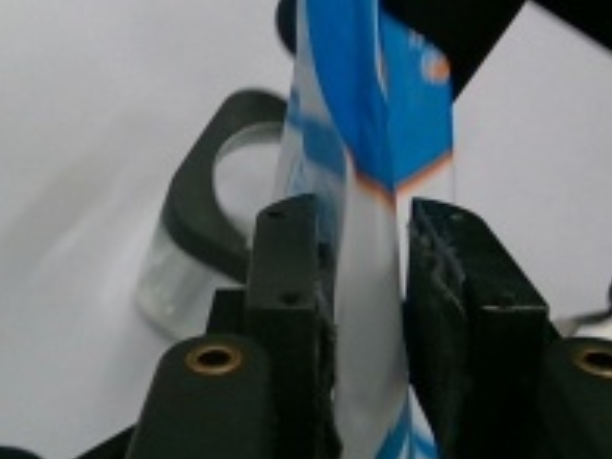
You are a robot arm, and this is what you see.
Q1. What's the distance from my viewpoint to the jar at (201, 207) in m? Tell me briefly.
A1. Estimated at 0.217 m.

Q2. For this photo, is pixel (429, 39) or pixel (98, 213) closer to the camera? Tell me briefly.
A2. Pixel (429, 39), I think.

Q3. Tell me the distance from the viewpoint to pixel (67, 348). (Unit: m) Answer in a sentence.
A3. That's 0.261 m.

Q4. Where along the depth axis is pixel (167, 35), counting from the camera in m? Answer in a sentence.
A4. Its depth is about 0.366 m.

